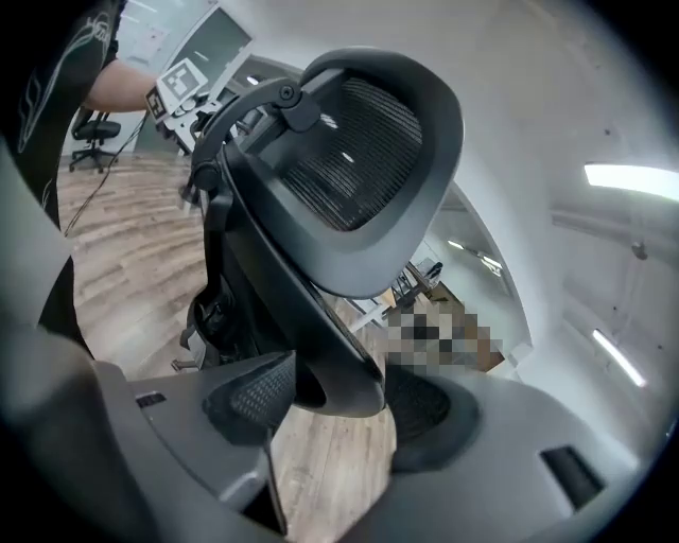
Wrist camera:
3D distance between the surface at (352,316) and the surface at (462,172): 2.44 meters.
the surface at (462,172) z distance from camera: 1.55 meters.
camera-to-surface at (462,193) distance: 1.68 meters.
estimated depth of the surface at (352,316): 2.17 meters.
